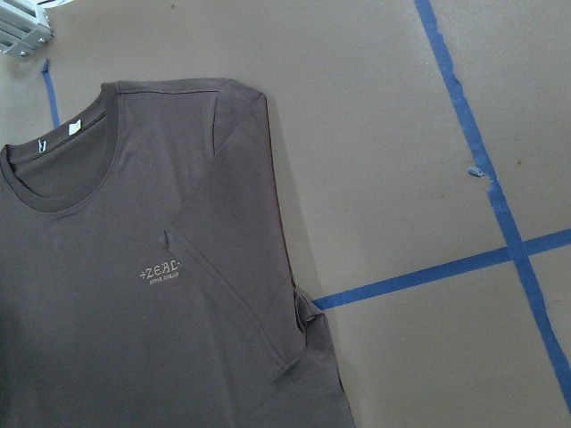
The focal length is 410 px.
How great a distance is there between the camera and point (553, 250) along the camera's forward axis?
0.275 metres

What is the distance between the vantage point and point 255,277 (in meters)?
0.353

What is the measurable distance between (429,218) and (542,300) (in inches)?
3.56

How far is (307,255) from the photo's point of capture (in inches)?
13.52

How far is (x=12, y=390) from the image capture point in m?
0.470

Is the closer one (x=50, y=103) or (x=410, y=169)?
(x=410, y=169)

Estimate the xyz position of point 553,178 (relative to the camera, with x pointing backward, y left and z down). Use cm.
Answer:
(-27.8, -18.1, -2.3)

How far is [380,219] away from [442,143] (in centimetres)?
7.3

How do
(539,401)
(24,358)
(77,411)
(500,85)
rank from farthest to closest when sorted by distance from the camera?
(24,358) > (77,411) > (500,85) > (539,401)

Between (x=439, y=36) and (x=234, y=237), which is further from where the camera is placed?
(x=234, y=237)

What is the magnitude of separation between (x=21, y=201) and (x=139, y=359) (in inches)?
9.70

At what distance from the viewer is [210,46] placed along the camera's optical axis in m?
0.398

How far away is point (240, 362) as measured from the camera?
358 mm

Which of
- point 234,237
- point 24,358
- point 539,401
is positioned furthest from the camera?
point 24,358

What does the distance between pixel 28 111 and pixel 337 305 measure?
43.6 cm

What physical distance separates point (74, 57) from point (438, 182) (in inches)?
16.56

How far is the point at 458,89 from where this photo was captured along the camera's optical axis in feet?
1.005

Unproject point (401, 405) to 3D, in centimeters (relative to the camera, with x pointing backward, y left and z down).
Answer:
(-30.6, -8.5, 14.3)

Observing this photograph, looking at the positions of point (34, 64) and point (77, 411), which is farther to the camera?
point (34, 64)

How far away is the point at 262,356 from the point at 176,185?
0.587ft

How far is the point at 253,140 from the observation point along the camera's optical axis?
0.367m

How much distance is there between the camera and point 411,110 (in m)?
0.319

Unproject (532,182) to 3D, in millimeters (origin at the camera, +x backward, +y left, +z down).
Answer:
(-283, -169, -21)
